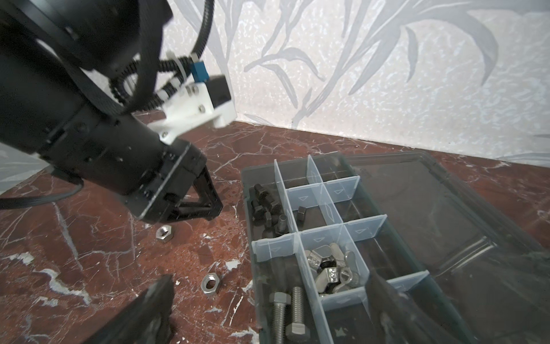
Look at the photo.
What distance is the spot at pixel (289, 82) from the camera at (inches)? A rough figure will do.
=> 20 inches
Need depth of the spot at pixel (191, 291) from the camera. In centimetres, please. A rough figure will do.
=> 26 centimetres
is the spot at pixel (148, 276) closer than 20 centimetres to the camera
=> no
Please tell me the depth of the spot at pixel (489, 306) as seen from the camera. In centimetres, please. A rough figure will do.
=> 24 centimetres
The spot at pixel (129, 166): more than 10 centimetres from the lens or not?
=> yes
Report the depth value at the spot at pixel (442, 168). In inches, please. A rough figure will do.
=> 15 inches
